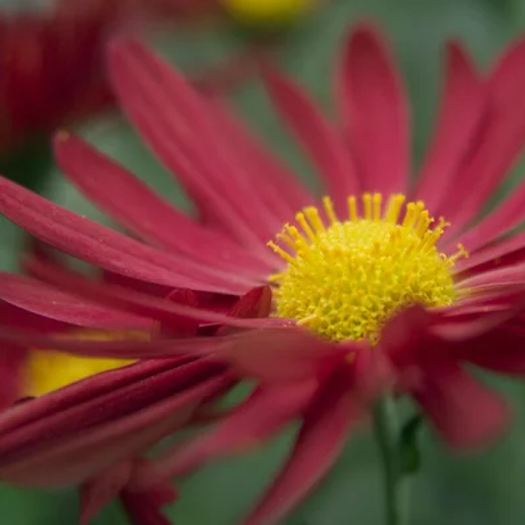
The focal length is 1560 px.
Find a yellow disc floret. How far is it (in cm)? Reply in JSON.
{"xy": [362, 266], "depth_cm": 13.2}
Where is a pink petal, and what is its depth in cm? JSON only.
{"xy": [96, 238], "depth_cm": 12.7}
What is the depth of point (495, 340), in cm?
10.7
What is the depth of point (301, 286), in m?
0.136
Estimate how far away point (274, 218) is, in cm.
15.1
